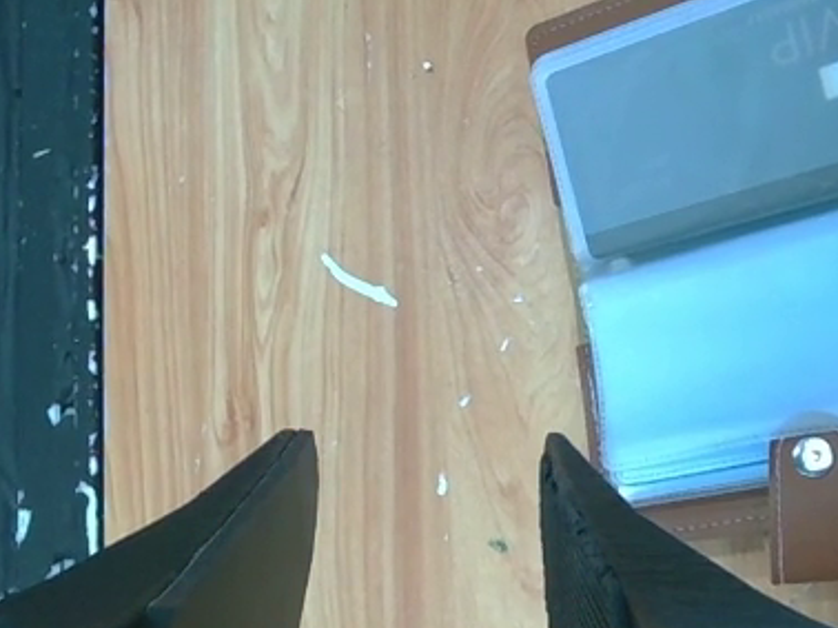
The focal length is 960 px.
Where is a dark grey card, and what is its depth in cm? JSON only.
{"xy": [730, 125], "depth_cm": 24.9}
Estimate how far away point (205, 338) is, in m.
0.335
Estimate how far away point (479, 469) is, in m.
0.286
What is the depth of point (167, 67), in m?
0.356
